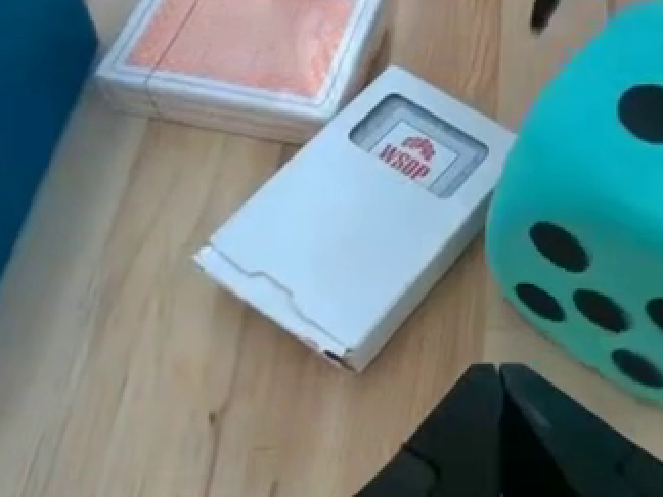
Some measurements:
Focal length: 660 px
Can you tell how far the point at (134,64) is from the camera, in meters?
Roughly 0.256 m
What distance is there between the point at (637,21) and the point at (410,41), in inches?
Roughly 5.2 in
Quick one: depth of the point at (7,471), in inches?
Roughly 8.2 in
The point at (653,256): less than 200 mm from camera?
Yes
